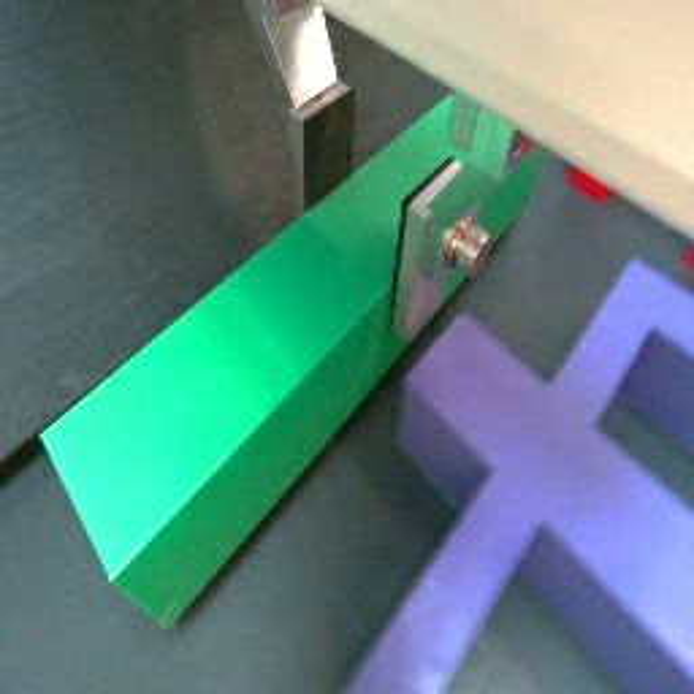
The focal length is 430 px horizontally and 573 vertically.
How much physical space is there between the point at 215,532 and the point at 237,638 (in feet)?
0.08

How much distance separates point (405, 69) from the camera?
23.0 cm

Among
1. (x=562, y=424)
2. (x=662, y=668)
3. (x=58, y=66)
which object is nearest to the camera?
(x=662, y=668)

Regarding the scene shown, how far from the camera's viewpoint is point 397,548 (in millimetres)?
138

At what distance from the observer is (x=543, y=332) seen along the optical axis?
0.591 feet

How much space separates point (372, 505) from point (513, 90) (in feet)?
0.36

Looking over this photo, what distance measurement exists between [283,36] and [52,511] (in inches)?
5.57

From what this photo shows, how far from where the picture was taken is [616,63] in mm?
55

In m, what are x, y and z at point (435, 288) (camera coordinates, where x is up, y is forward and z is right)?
(0.015, 0.139, 0.032)

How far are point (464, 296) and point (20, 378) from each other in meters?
0.17

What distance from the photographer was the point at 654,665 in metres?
0.10

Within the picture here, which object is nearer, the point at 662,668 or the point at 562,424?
the point at 662,668

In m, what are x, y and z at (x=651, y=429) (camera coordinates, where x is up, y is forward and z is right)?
(-0.022, 0.157, 0.117)

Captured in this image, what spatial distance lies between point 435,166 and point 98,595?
0.547ft

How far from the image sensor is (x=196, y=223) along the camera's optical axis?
0.17m

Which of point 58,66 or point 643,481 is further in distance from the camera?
point 58,66

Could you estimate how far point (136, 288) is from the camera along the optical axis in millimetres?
163

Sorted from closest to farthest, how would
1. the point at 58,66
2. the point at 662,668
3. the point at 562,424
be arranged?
the point at 662,668, the point at 562,424, the point at 58,66

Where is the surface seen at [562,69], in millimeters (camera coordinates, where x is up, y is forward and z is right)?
(29, 58, 31)

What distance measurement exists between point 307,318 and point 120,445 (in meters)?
0.06

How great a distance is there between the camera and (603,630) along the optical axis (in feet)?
0.37

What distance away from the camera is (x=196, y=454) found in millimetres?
112

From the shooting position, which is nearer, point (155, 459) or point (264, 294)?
point (155, 459)
